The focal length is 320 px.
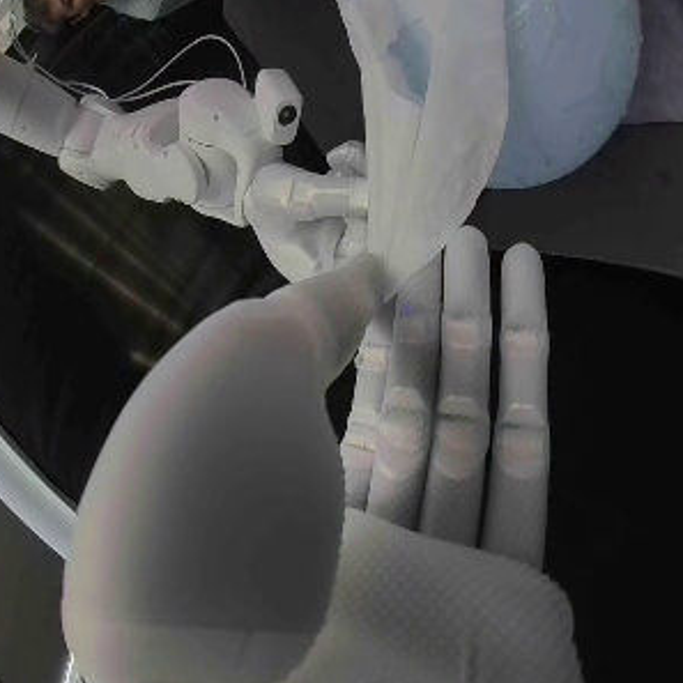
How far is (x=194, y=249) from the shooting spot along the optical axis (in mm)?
1044

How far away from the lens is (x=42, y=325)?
0.867 m

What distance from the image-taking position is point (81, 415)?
97.5cm

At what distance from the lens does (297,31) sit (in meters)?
0.432

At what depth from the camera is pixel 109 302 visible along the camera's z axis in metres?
0.960

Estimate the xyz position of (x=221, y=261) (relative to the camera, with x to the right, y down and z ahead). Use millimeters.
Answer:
(-435, -242, 1086)

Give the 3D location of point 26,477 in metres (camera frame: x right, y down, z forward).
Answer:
(-1.301, 0.444, 0.833)

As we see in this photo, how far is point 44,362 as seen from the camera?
88.7cm

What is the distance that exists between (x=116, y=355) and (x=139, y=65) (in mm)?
914

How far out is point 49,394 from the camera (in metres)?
0.910

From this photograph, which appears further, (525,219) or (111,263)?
(111,263)

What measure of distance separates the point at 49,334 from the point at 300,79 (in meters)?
1.172

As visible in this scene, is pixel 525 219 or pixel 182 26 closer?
pixel 525 219

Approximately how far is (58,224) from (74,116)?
0.890m

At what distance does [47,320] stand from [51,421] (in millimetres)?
348

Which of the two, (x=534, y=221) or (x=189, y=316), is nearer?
(x=534, y=221)

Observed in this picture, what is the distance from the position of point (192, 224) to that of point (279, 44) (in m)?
0.690

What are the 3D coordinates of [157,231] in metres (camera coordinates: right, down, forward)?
(-0.653, -0.329, 0.983)

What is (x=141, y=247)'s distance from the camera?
0.973m

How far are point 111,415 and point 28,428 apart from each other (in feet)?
1.416

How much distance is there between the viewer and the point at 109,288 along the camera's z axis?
952mm
